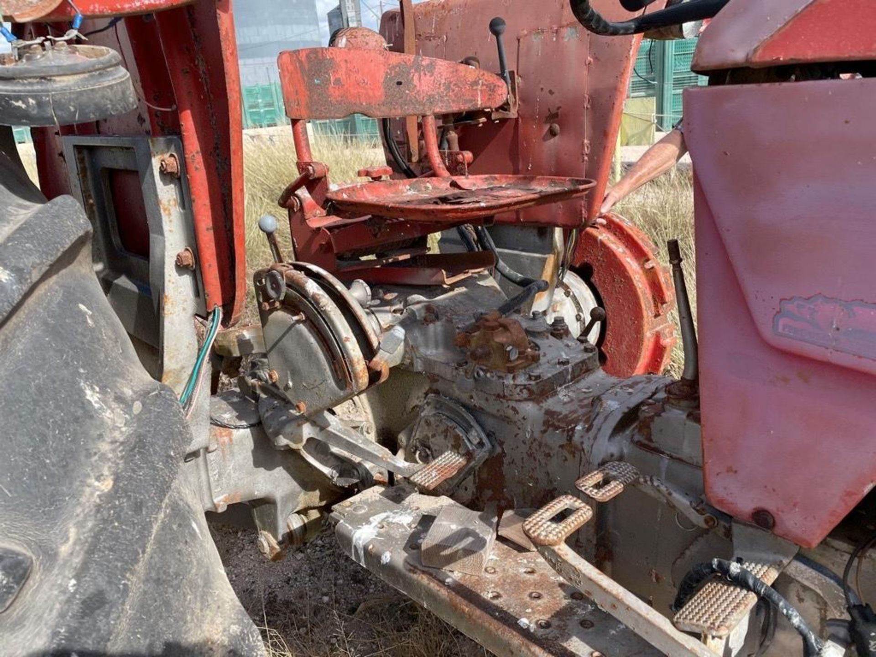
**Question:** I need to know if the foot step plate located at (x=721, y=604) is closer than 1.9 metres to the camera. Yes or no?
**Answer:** Yes.

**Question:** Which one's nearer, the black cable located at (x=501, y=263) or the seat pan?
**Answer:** The seat pan is in front.

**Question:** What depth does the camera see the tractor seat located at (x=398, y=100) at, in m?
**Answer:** About 1.92 metres.

